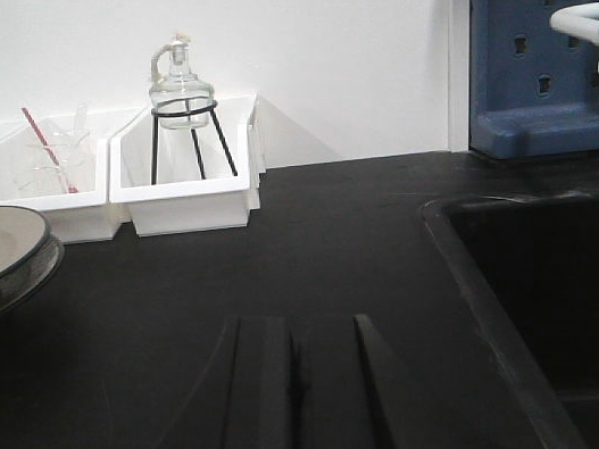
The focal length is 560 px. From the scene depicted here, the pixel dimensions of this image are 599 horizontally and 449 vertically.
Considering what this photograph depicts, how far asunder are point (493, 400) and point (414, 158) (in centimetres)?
49.3

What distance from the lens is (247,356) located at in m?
0.099

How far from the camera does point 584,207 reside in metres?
0.625

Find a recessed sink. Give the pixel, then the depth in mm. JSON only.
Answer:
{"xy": [570, 283], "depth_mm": 660}

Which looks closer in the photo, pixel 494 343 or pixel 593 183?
pixel 494 343

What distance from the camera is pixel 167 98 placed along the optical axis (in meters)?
0.659

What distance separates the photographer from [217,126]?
26.60 inches

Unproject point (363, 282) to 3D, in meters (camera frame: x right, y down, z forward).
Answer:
(0.057, 0.052, 0.506)

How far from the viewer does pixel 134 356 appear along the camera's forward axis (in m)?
0.439

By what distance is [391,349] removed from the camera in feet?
1.367

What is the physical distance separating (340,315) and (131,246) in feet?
0.934

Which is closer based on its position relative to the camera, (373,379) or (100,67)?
(373,379)

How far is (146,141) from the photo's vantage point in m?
0.709

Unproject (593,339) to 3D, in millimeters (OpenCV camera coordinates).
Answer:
(353, 138, 690)

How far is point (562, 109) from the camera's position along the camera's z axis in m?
0.760

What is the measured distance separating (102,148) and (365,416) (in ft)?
1.979

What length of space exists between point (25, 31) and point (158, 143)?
0.261m

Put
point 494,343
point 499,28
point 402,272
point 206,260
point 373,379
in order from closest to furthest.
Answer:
point 373,379, point 494,343, point 402,272, point 206,260, point 499,28
